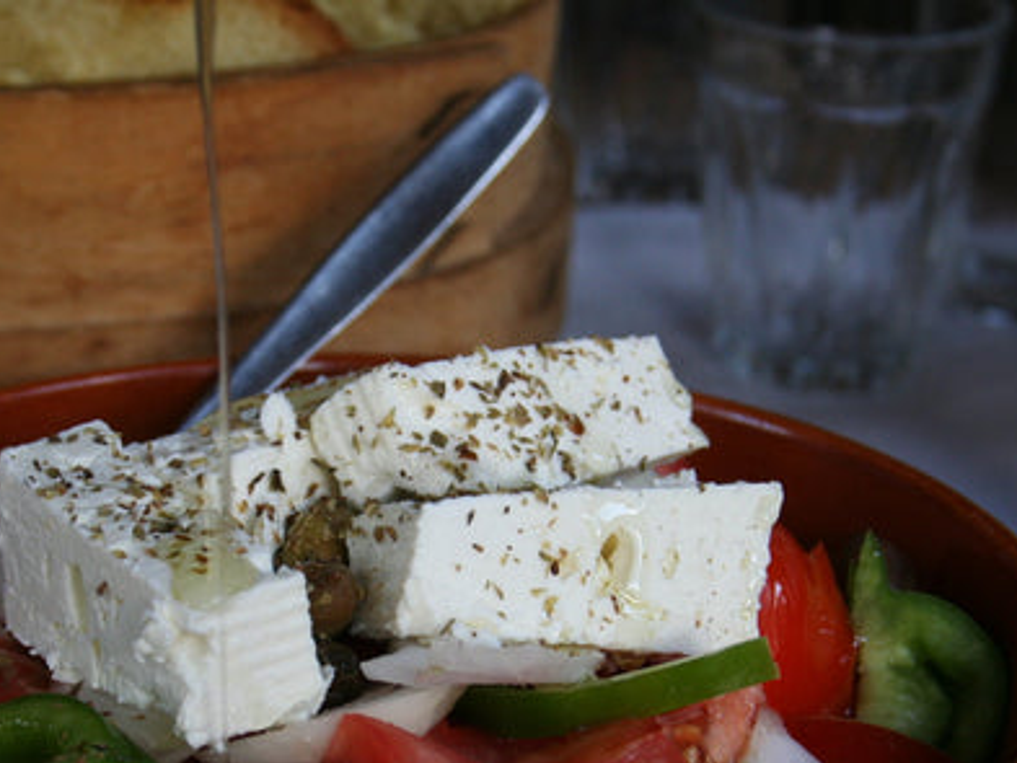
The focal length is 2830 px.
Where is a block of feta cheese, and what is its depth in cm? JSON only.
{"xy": [573, 567], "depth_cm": 42.0}
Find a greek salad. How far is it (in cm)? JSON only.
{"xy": [410, 660], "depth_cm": 41.5}
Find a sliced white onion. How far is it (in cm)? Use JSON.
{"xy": [322, 728], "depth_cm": 40.5}
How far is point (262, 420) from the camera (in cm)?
43.2
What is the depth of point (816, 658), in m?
0.448
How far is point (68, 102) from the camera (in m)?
0.514
